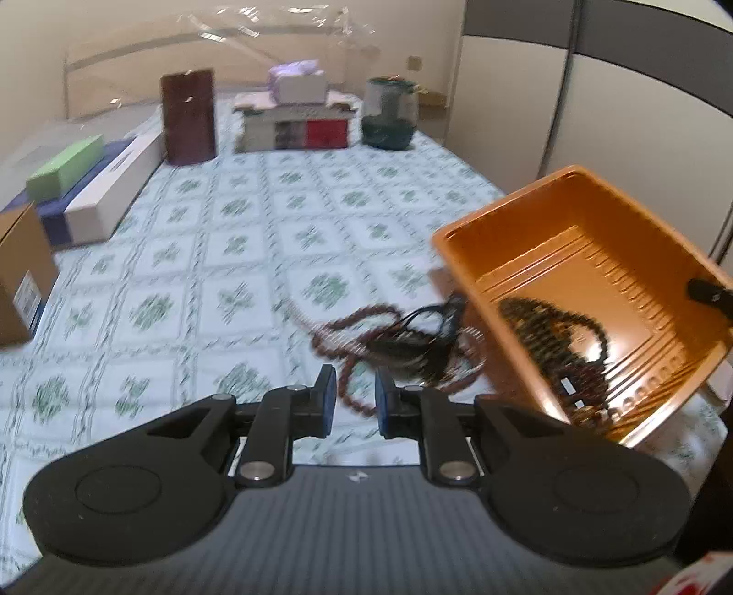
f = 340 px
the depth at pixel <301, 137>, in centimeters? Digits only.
65.6
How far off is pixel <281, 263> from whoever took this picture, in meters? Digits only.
0.360
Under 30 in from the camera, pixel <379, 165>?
yes
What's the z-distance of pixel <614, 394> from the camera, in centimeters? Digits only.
21.3
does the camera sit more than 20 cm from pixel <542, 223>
yes
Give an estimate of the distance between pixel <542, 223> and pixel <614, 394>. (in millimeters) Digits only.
213
